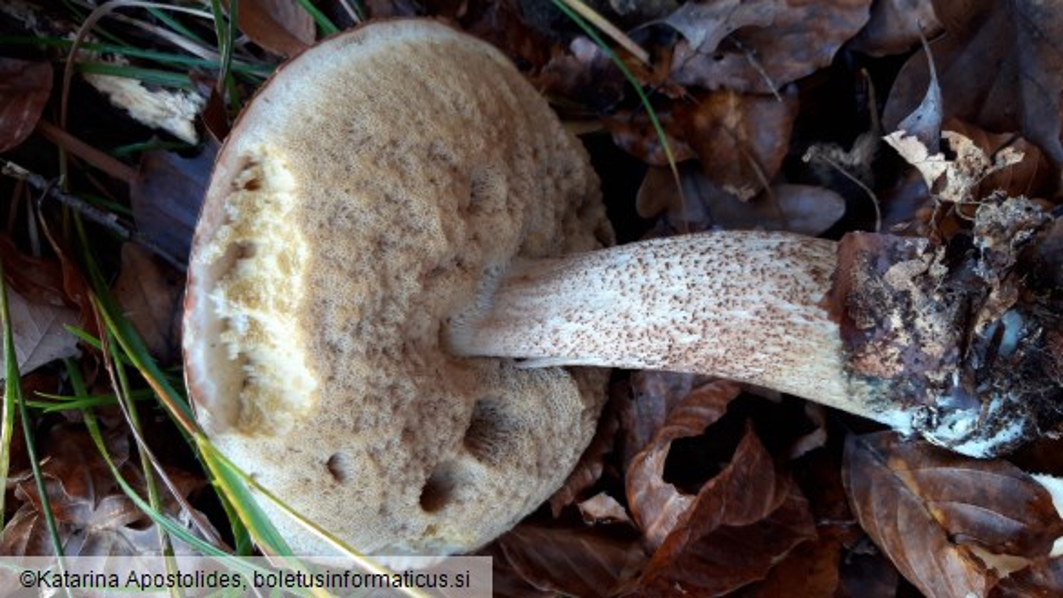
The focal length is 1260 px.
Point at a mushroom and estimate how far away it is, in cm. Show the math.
Location: (384, 289)
Endpoints: (380, 551), (391, 20)
Apparent span = √((391 - 380)² + (551 - 20)²) = 531 px
True span ≈ 12.4 cm
Distance from the camera = focal length × true span / apparent span = 1260 × 12.4 / 531 = 29.4 cm
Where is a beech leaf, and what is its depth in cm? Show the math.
Location: (731, 529)
Endpoints: (640, 595), (789, 477)
Apparent span = √((789 - 640)² + (595 - 477)²) = 190 px
True span ≈ 5.4 cm
Distance from the camera = focal length × true span / apparent span = 1260 × 5.4 / 190 = 35.8 cm
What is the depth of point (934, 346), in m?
0.299
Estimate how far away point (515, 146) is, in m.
0.321
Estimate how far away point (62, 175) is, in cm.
36.0
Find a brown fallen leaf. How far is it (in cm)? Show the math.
Location: (733, 209)
Endpoints: (636, 197), (844, 213)
Apparent span = √((844 - 636)² + (213 - 197)²) = 209 px
True span ≈ 6.3 cm
Distance from the camera = focal length × true span / apparent span = 1260 × 6.3 / 209 = 38.0 cm
